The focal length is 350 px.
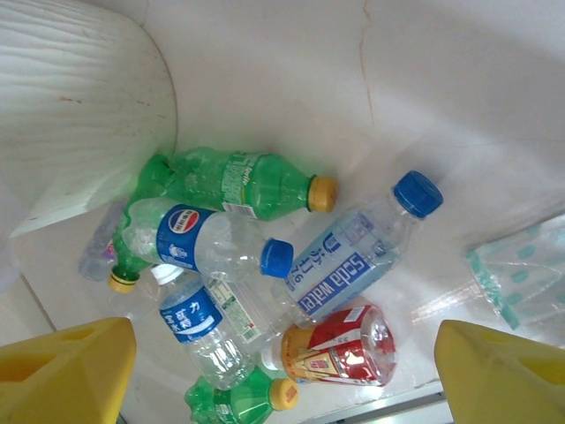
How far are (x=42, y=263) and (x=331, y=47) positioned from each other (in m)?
0.703

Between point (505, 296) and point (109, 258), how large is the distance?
44.9 centimetres

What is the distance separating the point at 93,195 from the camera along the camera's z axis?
345mm

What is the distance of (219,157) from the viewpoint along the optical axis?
1.032ft

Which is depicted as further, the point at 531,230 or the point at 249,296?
the point at 249,296

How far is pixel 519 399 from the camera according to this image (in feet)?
0.208

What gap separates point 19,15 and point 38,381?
310 millimetres

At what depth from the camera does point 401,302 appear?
0.307 m

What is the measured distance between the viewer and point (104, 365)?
0.080 metres

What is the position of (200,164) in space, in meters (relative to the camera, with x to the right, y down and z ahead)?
(-0.074, -0.044, 0.323)

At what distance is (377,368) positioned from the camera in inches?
10.97

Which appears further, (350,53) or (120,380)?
(350,53)

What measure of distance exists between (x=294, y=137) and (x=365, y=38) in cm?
10.0

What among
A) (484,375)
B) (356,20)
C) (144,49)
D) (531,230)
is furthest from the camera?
(144,49)

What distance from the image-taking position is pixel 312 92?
0.983ft

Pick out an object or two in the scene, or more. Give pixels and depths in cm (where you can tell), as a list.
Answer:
- green bottle (237,181): 29.6 cm
- red-orange labelled bottle (340,350): 28.6 cm
- blue-capped clear bottle (353,256)

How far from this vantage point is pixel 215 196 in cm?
30.9

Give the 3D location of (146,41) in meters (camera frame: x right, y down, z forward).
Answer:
(-0.144, -0.183, 0.370)
